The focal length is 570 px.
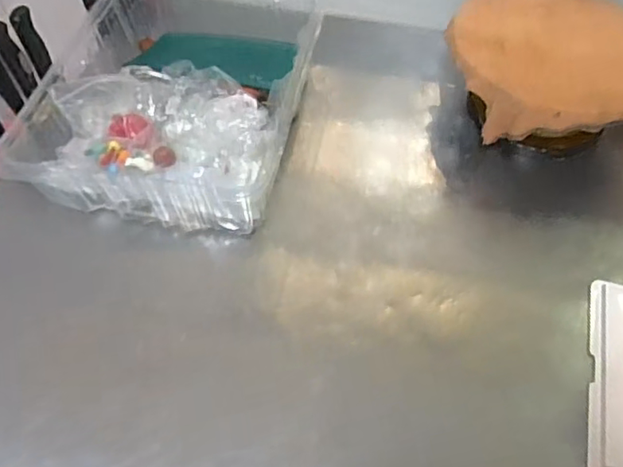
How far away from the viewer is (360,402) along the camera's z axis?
24.28 inches

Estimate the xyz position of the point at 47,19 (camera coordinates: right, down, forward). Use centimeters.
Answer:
(-42.3, -34.9, 98.6)

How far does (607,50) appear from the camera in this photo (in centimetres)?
71.0

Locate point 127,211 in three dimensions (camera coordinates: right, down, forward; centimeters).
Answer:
(-21.7, -2.7, 72.3)

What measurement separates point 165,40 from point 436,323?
56.7 cm

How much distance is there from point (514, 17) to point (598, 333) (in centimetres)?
44.2

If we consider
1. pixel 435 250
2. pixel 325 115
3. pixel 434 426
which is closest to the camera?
pixel 434 426

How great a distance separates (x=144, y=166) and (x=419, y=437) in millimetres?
437

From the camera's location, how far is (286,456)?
0.583 m

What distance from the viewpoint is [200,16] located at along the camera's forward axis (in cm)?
85.2

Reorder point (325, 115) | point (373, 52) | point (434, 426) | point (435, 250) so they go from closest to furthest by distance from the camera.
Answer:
point (434, 426) → point (435, 250) → point (325, 115) → point (373, 52)

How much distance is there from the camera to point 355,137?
2.653ft

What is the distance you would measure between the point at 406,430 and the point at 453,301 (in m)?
0.153

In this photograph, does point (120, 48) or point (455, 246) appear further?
point (120, 48)

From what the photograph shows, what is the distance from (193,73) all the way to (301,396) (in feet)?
1.345

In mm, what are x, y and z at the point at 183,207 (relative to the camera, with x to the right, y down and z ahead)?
(-142, -30, 675)

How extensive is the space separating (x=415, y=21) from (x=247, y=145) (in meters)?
0.416

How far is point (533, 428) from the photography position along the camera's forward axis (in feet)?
1.901

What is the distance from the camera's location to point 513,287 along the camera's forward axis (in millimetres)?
668

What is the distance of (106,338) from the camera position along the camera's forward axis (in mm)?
653

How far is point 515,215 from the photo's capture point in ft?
2.382

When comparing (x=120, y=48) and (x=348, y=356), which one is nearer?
(x=348, y=356)

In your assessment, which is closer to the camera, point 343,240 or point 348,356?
point 348,356
